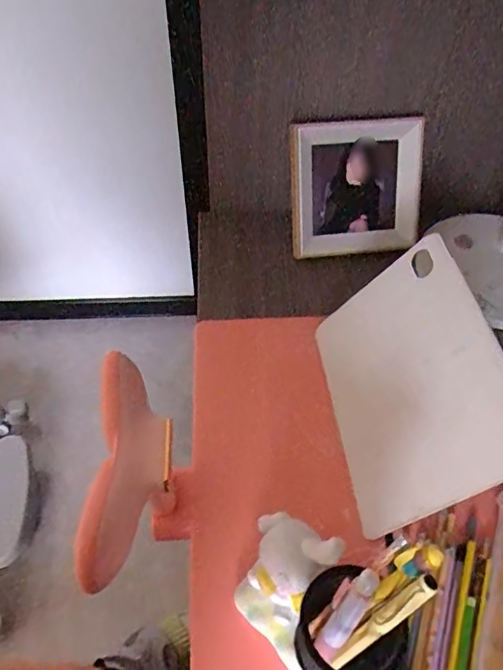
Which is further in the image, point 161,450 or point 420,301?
point 420,301

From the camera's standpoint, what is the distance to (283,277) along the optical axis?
29.60 inches

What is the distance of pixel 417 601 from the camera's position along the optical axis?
0.343 metres

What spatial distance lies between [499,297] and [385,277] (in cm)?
21.7

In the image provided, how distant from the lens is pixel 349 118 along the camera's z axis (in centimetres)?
71.7

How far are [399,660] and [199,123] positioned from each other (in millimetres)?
689

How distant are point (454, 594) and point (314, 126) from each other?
1.894ft

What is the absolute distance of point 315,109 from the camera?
0.695 m

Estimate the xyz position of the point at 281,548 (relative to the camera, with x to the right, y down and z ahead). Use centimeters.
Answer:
(2.4, 17.1, 41.8)

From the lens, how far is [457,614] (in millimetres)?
450

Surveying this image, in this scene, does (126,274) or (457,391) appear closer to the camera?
(457,391)

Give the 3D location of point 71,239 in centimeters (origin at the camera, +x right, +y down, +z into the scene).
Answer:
(-47.6, -25.4, 138.2)

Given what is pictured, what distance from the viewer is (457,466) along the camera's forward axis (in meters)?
0.457

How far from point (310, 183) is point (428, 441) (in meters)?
0.414

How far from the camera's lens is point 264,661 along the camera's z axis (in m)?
0.571

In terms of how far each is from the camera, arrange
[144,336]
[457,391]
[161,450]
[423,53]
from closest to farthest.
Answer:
[161,450]
[457,391]
[423,53]
[144,336]

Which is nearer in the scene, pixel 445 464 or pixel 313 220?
pixel 445 464

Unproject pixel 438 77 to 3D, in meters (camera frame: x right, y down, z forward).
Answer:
(0.251, -0.345, 0.700)

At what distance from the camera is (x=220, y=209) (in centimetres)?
78.3

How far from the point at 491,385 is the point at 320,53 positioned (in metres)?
0.443

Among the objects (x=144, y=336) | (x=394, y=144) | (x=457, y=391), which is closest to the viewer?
(x=457, y=391)

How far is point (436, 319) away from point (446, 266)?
0.185ft

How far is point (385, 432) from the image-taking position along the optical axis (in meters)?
0.531
